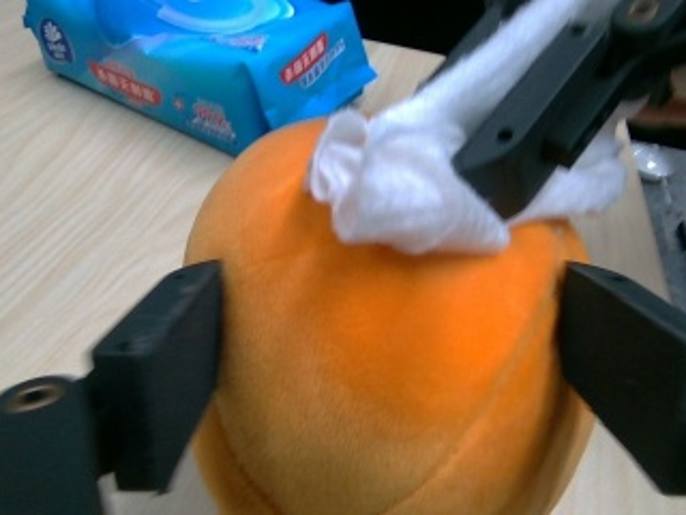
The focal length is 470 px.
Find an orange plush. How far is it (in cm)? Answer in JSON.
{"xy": [395, 408], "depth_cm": 8.6}
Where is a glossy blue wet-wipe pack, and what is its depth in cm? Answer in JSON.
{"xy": [230, 69], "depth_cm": 24.1}
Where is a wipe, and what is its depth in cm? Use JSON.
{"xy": [408, 207], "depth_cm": 7.9}
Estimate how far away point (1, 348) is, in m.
0.186
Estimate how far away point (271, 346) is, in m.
0.082
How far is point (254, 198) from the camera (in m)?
0.092
